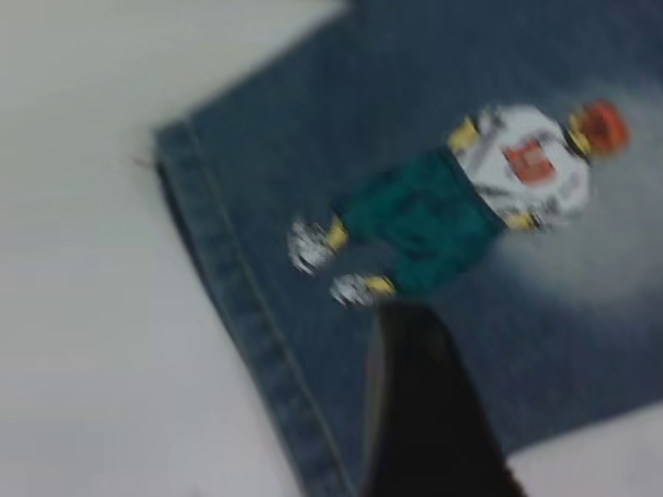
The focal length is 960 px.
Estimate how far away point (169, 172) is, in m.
0.451
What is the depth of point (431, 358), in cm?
10.7
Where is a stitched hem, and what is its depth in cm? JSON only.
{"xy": [204, 224], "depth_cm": 44.2}
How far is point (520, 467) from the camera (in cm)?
40.5
